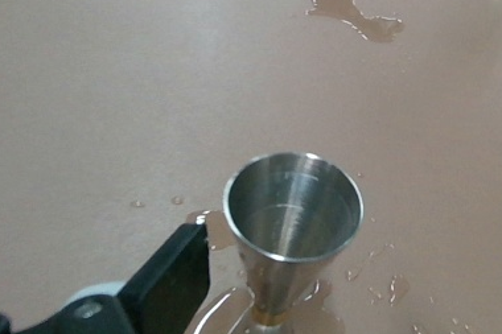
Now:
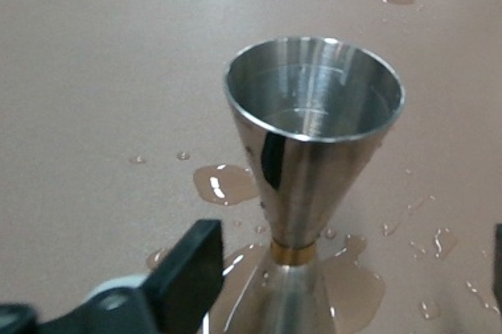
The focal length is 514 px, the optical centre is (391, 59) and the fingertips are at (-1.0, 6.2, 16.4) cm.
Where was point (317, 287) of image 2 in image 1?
out of view
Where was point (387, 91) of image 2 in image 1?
[352, 204]
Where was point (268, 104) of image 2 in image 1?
[256, 202]
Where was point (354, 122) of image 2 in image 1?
[325, 220]
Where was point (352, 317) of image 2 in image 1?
out of view
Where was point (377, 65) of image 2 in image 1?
[346, 181]
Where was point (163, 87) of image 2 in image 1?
[159, 130]
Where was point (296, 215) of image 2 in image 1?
[274, 293]
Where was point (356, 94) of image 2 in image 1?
[328, 198]
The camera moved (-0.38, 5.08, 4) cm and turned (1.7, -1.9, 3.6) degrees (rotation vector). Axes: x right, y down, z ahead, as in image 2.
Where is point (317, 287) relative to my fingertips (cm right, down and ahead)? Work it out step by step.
Same point in image 1: out of view, so can't triangulate
Depth by eye ≈ 18.5 cm
Right of the camera = (x - centre x) * depth / focal length = (317 - 391) * 18.5 / 514 = -2.7 cm
Down from the camera = (y - centre y) * depth / focal length = (287 - 59) * 18.5 / 514 = 8.2 cm
Offset = (right, down, depth) - fingertips = (-2.7, 8.2, 18.5) - (-1.0, 6.2, 16.4) = (-1.7, 2.0, 2.1) cm
Between the fingers? no
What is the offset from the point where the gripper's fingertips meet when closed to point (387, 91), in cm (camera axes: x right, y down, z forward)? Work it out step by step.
Same point in image 1: (352, 204)
Lens distortion: small
With the camera's turn undone = (352, 204) rotated by (-1.7, 1.9, -3.6) degrees = (379, 222)
Disparity in y = 222 - 91 = 131 px
Pixels from centre = 222 - 59 = 163 px
Depth = (focal length * move down - pixels from centre * move ahead) / disparity = (514 * 5.08 - 163 * 4) / 131 = (2611.12 - 652) / 131 = 1959.12 / 131 = 15.0 cm
Right of the camera = (x - centre x) * depth / focal length = (387 - 391) * 15.0 / 514 = -0.1 cm
Down from the camera = (y - centre y) * depth / focal length = (91 - 59) * 15.0 / 514 = 0.9 cm
Offset = (right, down, depth) - fingertips = (-0.1, 0.9, 15.0) - (-1.0, 6.2, 16.4) = (0.9, -5.3, -1.4) cm
Between the fingers? no
